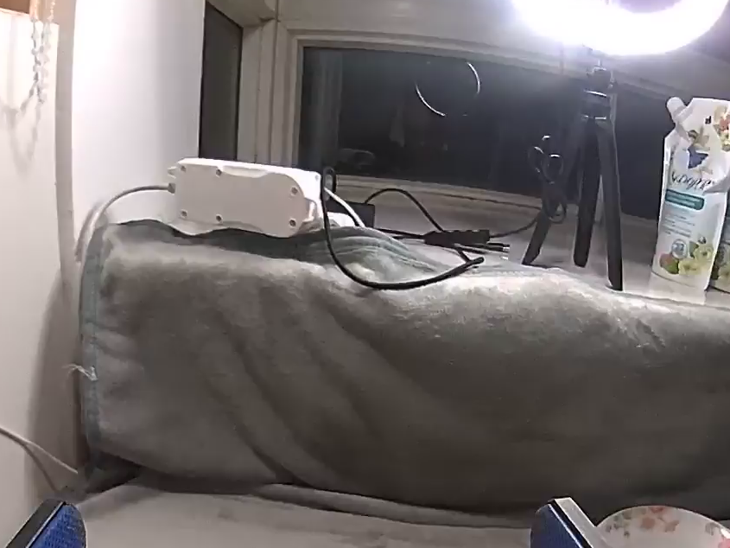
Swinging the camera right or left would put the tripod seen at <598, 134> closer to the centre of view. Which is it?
Right.
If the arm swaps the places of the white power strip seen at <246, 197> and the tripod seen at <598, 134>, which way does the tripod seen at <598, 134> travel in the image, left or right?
Left.
